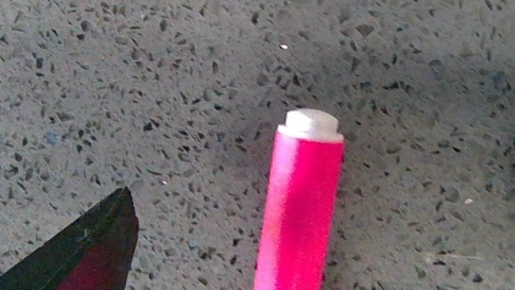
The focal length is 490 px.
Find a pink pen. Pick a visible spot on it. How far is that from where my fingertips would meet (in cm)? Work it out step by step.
Where the fingertips would meet: pixel (326, 205), depth ~ 10.0 cm
Pink pen: pixel (307, 145), depth ~ 10.7 cm
Forward = object depth - fingertip depth = 10.7 - 10.0 = 0.7 cm
Right of the fingertips ~ -0.4 cm
Down from the fingertips ~ -1.2 cm
Straight-line distance = sqrt(forward**2 + right**2 + down**2) = sqrt(0.7**2 + (-0.4)**2 + (-1.2)**2) = 1.4 cm
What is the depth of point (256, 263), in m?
0.12
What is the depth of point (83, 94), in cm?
12.7
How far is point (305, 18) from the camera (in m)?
0.12
